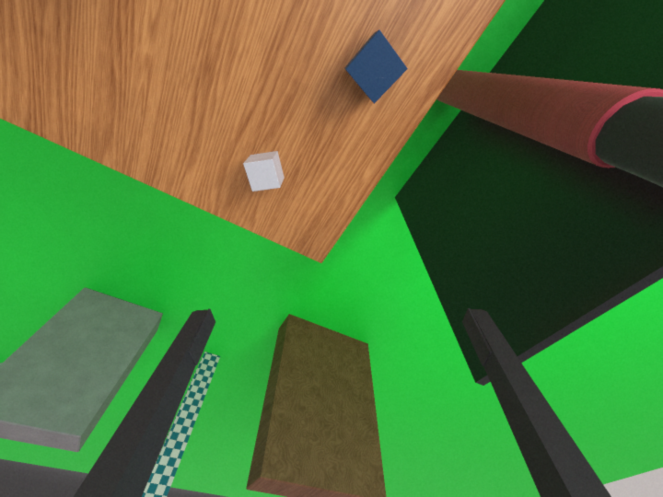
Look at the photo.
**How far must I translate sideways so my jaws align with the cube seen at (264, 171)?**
left by 9 cm

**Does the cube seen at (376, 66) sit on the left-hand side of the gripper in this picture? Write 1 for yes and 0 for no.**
0

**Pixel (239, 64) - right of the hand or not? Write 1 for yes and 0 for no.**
0

